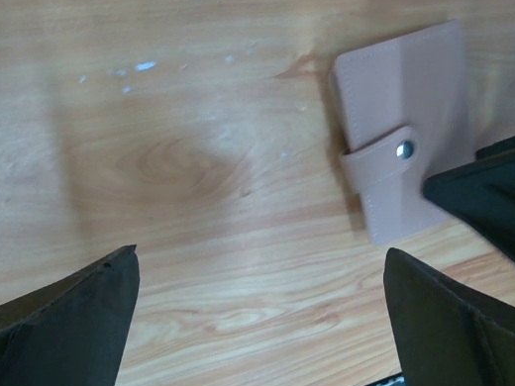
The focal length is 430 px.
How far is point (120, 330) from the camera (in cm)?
12.9
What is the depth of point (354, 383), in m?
0.28
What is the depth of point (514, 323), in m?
0.09
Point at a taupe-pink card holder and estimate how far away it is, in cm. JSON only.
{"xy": [397, 80], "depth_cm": 20.9}
